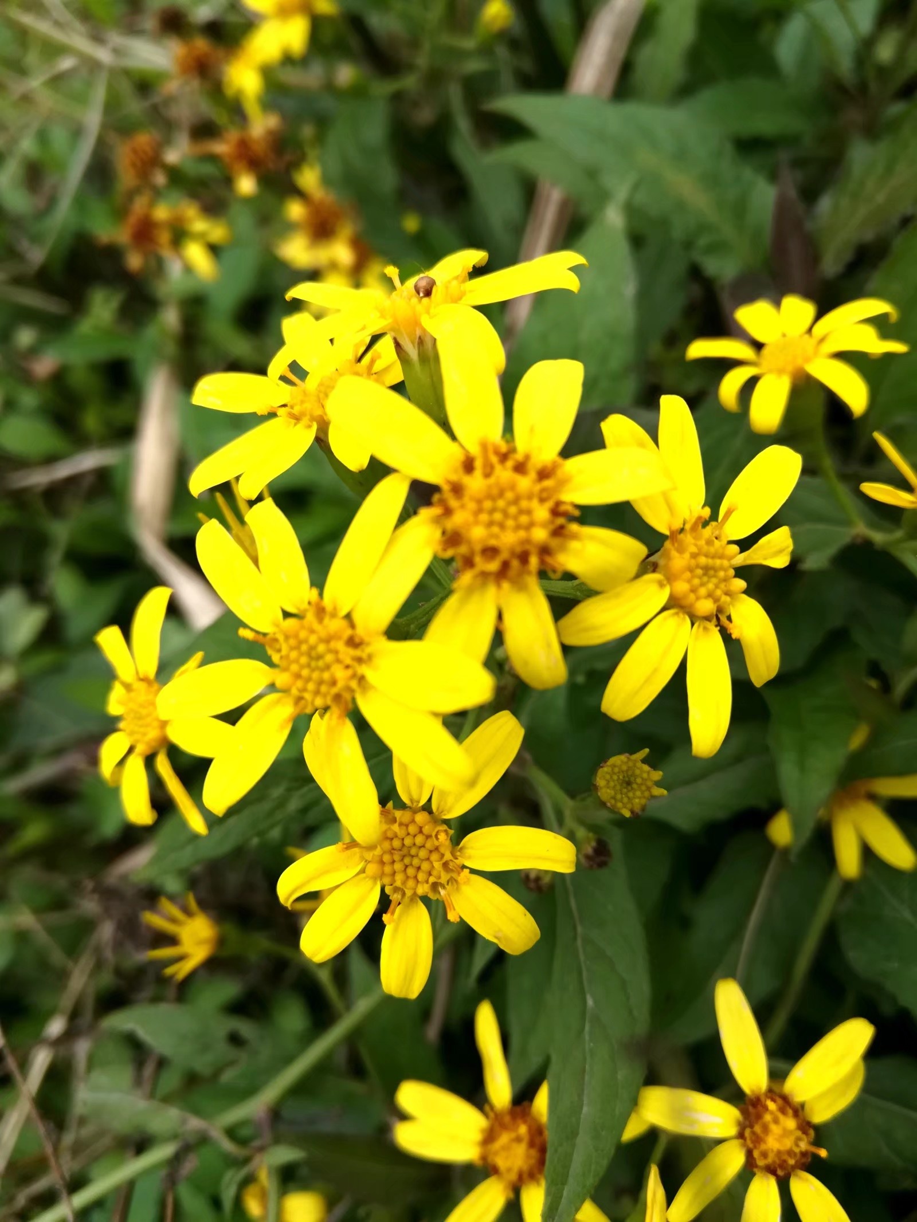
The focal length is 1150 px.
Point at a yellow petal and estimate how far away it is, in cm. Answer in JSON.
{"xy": [364, 543], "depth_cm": 13.8}
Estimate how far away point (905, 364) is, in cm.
20.6
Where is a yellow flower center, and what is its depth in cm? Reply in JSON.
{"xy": [504, 513], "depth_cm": 13.2}
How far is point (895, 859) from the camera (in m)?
0.184
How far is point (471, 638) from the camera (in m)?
0.132
